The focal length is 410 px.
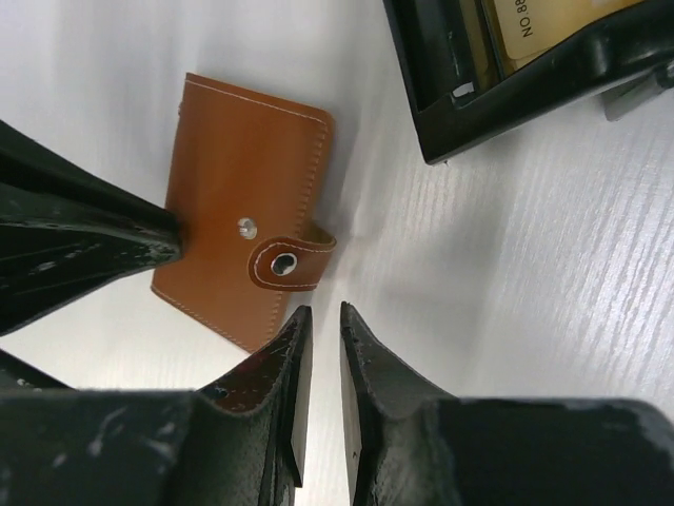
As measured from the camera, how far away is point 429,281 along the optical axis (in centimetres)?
16.0

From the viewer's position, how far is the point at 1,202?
0.123 m

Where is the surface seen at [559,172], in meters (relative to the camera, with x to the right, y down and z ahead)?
(0.074, -0.028, 0.135)

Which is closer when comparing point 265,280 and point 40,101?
point 265,280

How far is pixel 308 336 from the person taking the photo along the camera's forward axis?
123 mm

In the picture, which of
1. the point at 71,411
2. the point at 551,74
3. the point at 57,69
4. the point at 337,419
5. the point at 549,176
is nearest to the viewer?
the point at 71,411

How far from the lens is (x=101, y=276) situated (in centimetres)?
16.9

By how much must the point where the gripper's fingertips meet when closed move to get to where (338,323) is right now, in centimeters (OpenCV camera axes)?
(0.4, 0.9, 3.1)

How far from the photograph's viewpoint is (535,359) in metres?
0.148

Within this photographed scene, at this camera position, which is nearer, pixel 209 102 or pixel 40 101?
pixel 209 102

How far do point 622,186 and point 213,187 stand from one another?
0.151m

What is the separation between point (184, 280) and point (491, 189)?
0.456 ft

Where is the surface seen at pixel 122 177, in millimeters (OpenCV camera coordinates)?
(-115, -42, 219)

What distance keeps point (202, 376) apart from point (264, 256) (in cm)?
11.2

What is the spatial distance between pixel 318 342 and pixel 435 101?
0.115 meters

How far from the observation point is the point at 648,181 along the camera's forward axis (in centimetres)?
12.6

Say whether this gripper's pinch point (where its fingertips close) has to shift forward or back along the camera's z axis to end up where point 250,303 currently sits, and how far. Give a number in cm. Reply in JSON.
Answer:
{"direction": "forward", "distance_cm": 2.7}

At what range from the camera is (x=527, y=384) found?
5.95 inches

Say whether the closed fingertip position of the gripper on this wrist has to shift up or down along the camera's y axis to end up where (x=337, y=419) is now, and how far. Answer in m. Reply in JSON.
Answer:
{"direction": "down", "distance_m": 0.054}

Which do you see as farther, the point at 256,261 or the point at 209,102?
the point at 209,102

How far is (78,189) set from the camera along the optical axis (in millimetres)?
154

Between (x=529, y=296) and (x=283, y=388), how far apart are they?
0.343 feet

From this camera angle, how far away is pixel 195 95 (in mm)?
175

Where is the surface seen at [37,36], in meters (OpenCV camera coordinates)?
(-0.167, -0.123, 0.228)

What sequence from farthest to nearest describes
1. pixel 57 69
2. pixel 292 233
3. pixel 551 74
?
pixel 57 69 → pixel 292 233 → pixel 551 74

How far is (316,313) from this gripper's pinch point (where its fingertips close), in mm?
35

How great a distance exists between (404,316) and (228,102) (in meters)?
0.112
